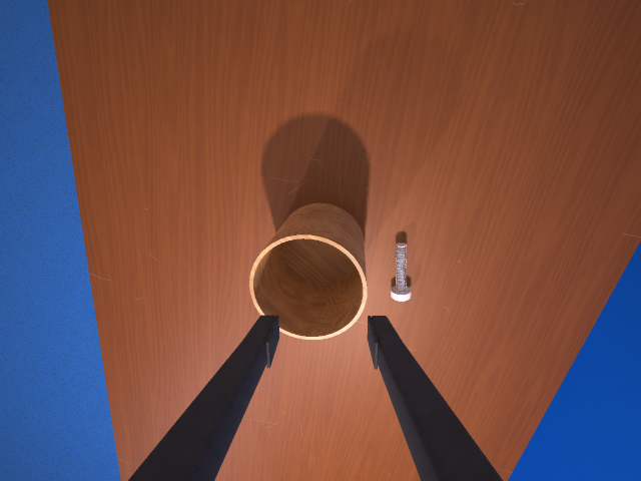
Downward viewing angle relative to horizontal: 69°
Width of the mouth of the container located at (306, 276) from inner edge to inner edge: 0.08 m
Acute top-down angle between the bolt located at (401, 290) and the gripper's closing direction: 86°
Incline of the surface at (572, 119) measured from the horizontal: 0°
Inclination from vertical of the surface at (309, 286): 1°
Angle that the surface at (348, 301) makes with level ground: 90°
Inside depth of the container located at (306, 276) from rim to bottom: 0.09 m
